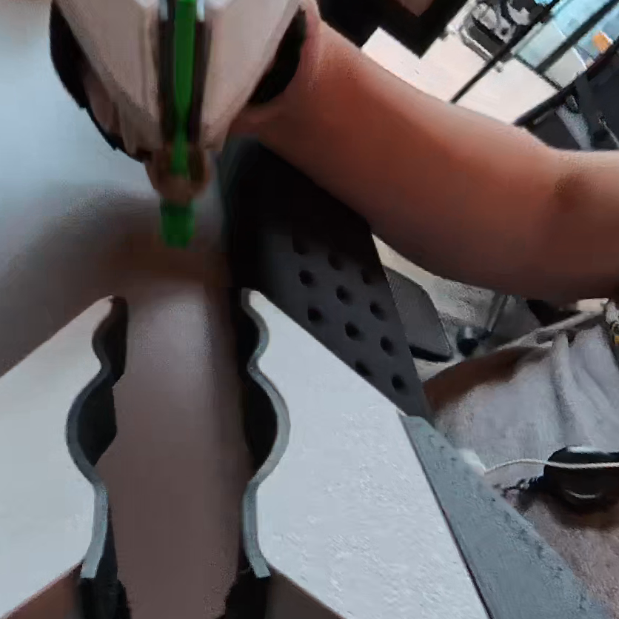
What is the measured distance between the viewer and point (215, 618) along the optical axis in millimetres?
181

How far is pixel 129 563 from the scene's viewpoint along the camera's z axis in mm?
172

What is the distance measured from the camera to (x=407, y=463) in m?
0.089

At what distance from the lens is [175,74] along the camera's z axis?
0.371ft

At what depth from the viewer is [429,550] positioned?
0.249 feet

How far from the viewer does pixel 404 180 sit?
1.118 ft
